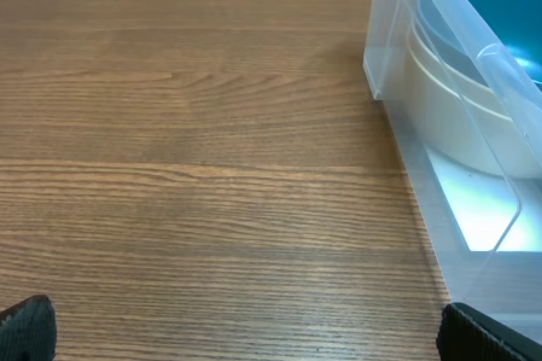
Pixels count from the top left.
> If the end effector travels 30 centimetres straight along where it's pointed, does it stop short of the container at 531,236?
no
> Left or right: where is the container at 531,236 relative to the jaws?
right
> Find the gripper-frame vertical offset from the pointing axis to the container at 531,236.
down 7.7 centimetres
